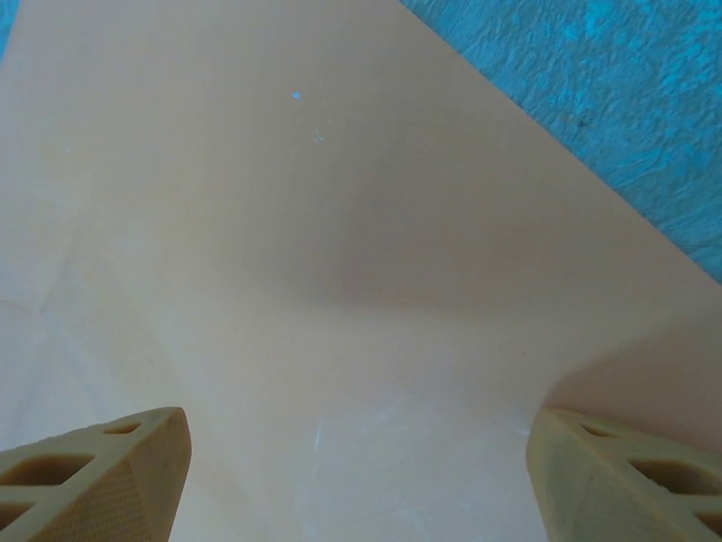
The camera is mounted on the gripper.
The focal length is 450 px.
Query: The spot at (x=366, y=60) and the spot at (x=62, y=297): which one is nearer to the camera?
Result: the spot at (x=366, y=60)
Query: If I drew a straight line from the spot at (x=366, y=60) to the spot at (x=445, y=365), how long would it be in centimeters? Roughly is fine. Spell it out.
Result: seven centimetres
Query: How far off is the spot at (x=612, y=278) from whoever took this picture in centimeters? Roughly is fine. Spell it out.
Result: eight centimetres
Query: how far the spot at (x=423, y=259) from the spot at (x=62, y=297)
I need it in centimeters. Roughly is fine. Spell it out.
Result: eighteen centimetres
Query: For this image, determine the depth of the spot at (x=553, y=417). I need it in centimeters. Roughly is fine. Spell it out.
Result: nine centimetres
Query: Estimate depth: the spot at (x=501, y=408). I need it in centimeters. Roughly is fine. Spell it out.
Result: ten centimetres
